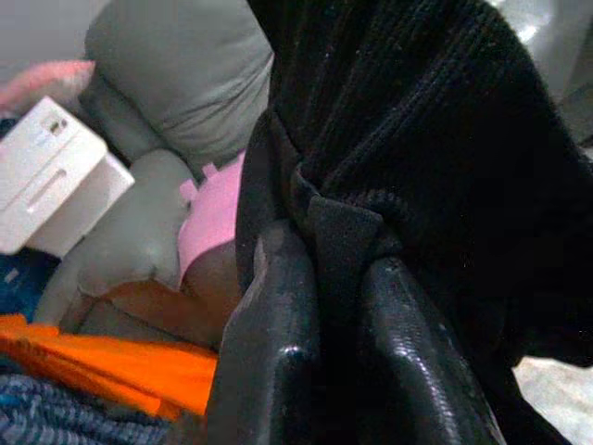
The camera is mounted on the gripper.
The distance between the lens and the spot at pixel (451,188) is 0.078 m.
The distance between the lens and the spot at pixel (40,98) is 0.965 m.
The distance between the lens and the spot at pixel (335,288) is 0.071 m.
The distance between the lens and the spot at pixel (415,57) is 0.065 m.
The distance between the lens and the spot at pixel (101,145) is 0.921 m.
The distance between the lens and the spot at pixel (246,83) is 1.111 m.
